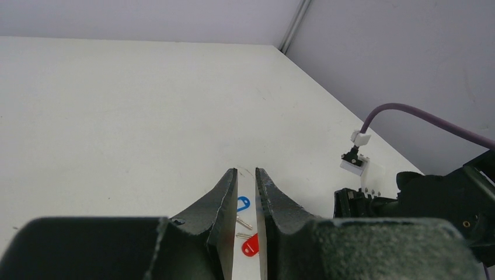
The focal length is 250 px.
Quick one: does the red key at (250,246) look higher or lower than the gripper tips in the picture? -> lower
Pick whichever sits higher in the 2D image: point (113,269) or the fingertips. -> the fingertips
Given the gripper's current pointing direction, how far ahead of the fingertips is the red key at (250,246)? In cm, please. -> 3.4 centimeters
